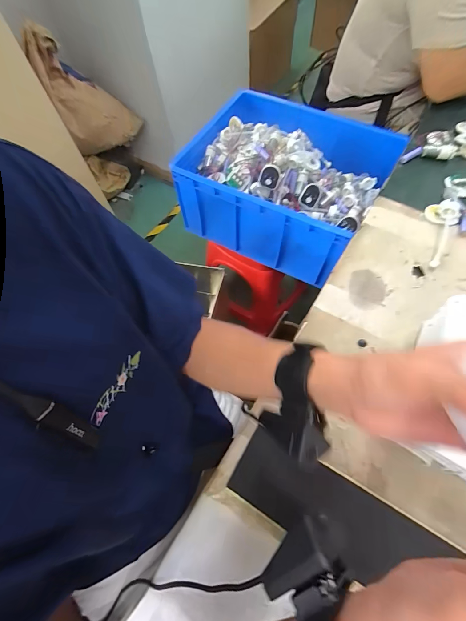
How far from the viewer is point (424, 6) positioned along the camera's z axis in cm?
62.2

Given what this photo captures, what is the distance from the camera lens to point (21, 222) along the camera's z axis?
180 millimetres

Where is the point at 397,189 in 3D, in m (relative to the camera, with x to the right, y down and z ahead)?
(0.381, -0.280, 0.672)

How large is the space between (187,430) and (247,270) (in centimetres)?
66.2

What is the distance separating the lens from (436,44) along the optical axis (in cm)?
66.9

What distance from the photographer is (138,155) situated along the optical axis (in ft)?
5.59

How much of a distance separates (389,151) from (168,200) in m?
1.16

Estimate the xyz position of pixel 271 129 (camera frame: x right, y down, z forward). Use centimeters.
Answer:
(10.2, -48.1, 77.1)

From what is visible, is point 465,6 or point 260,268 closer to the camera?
point 465,6

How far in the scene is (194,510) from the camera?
0.39m

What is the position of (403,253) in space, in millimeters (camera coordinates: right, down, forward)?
(315, -105, 536)

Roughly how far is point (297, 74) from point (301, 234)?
212.7 cm

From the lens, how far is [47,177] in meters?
0.20

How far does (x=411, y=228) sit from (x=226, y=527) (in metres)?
0.59

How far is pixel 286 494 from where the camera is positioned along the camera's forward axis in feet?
1.25

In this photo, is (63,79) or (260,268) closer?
(260,268)

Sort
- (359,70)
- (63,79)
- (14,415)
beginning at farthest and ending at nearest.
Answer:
(63,79), (359,70), (14,415)

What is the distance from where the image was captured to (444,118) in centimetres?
79.5

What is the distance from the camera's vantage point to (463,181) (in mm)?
602

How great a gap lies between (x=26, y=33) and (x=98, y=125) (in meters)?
0.35

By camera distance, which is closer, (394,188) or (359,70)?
(394,188)

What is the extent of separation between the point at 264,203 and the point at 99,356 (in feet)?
1.85

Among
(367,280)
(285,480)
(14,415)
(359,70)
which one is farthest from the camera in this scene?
(359,70)
